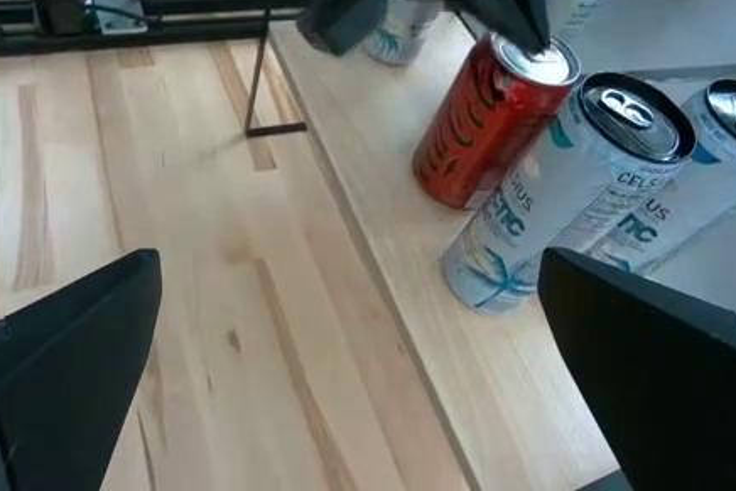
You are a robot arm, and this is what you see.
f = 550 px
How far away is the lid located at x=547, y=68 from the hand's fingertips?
About 24.5 cm.
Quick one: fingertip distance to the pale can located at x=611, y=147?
About 16.7 cm.
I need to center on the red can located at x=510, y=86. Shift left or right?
Right.
